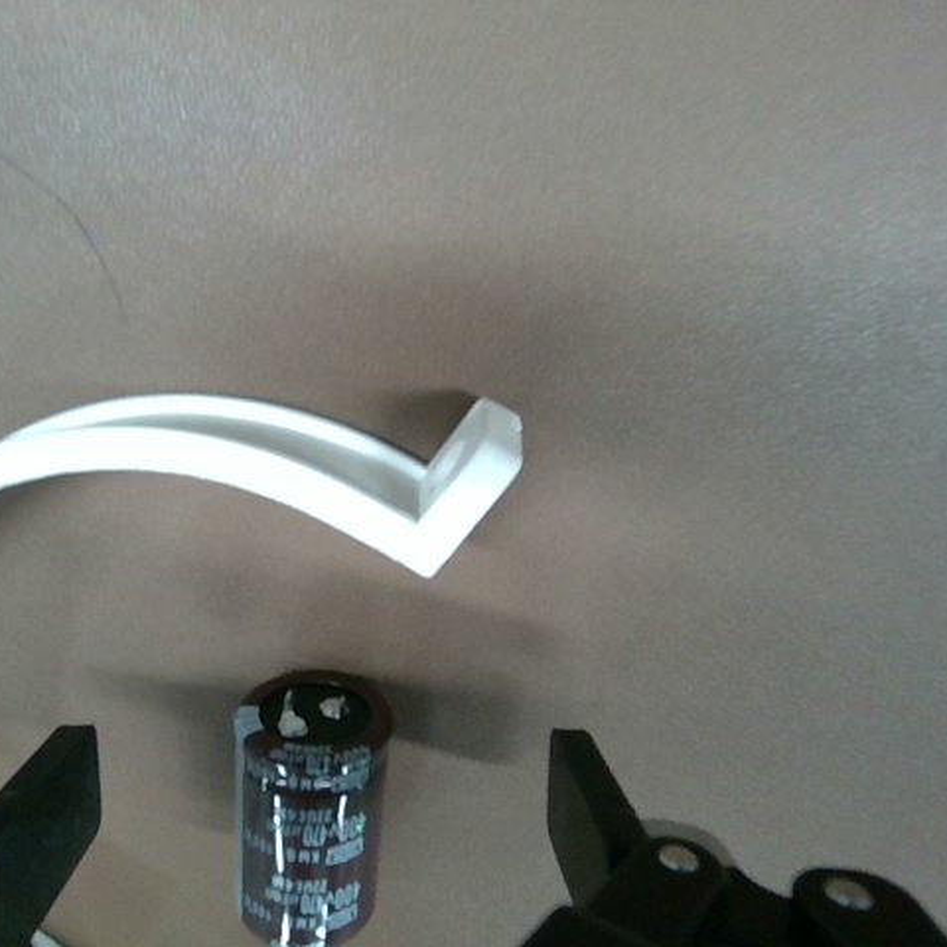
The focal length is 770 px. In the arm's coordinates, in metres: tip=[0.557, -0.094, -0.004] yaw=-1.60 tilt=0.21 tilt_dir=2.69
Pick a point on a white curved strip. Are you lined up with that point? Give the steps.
White curved strip: at (129, 444)
Spot straight below the gripper: (323, 771)
Offset right in the picture ≈ -0.025 m
Offset up in the picture ≈ 0.078 m
Picture right, in the arm's axes = (cos(yaw), sin(yaw)) = (cos(-1.60), sin(-1.60)) = (-0.029, -1.000)
Picture up, in the arm's axes = (-sin(yaw), cos(yaw)) = (1.000, -0.029)
Move = offset right × picture right + offset up × picture up = -0.025 × (-0.029, -1.000) + 0.078 × (1.000, -0.029) = (0.079, 0.023) m
New position = tip + move = (0.557, -0.094) + (0.079, 0.023) = (0.636, -0.071) m
Length of the move = √(0.079² + 0.023²) = 0.082 m
Lined up (within 0.02 m)? 0.082 ≥ 0.02, so no
